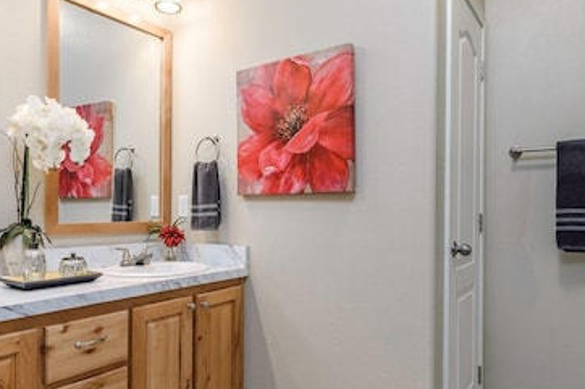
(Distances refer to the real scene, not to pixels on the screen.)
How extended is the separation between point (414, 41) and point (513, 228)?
48.9 inches

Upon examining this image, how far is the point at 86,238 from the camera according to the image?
6.91 feet

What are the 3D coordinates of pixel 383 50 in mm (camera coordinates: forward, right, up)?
(1879, 360, 574)

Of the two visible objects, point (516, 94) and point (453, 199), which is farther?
point (516, 94)

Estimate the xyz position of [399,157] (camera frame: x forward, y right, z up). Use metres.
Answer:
(1.83, 0.42, 0.14)

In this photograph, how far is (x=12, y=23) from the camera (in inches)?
73.1

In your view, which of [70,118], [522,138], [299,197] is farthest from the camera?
[522,138]

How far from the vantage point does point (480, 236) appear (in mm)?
2467

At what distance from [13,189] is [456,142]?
6.10ft

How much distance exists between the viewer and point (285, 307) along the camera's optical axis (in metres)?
2.12

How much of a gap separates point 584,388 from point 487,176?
1137 millimetres

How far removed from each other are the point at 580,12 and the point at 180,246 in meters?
2.33

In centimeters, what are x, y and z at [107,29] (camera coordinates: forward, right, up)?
(226, -93, 82)

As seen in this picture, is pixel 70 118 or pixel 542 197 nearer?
pixel 70 118

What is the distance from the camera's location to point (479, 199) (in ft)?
8.02

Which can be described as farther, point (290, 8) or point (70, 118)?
point (290, 8)

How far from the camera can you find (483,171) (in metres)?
2.54

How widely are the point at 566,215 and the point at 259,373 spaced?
5.40 ft

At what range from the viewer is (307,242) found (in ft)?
6.74

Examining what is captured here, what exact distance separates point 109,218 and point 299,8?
53.2 inches

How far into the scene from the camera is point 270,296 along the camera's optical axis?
7.10 feet

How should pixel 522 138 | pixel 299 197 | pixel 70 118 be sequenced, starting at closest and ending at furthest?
pixel 70 118 → pixel 299 197 → pixel 522 138

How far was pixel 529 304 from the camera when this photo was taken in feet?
8.01
